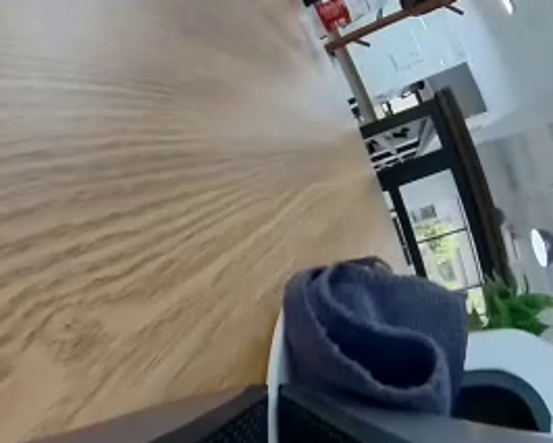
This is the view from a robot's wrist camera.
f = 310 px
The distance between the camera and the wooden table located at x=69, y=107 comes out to 8.2 cm.
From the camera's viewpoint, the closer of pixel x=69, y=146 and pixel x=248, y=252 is pixel x=69, y=146.
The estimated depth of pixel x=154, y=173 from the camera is 10.8 cm.
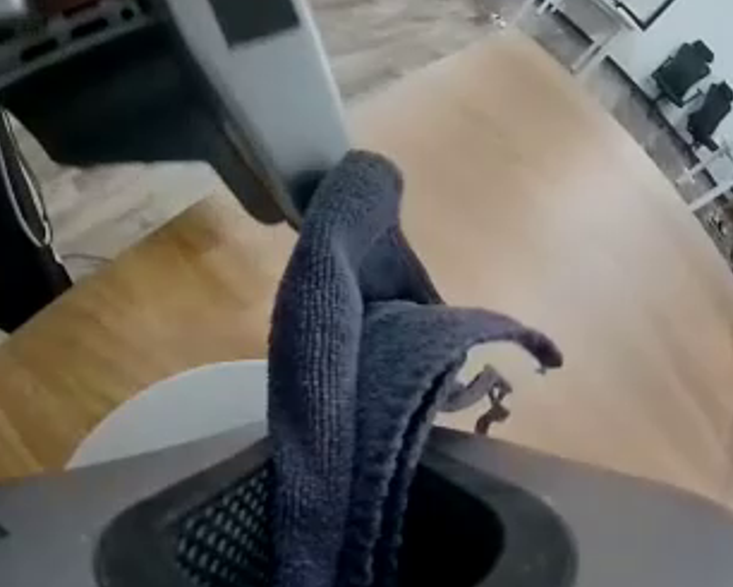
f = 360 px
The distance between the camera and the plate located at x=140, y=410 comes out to 11.4 cm.
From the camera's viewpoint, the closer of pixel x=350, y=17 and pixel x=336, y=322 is pixel x=336, y=322.
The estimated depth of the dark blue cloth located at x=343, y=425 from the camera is 7.9 cm.
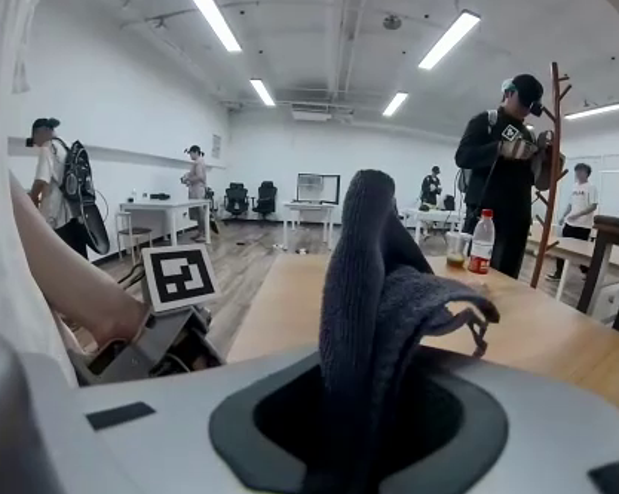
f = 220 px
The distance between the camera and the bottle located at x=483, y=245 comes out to 50.9 cm.
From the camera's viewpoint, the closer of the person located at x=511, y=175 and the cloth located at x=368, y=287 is the cloth.
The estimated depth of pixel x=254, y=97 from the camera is 487.5 cm.
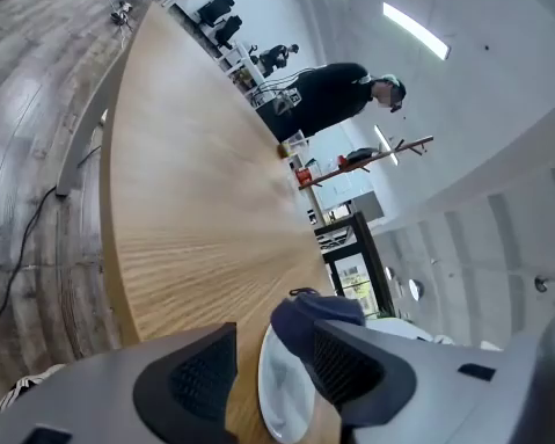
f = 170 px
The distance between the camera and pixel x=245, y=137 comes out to 36.6 cm.
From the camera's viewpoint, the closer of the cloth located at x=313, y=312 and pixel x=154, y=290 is pixel x=154, y=290.
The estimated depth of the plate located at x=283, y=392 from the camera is 14.2 cm.
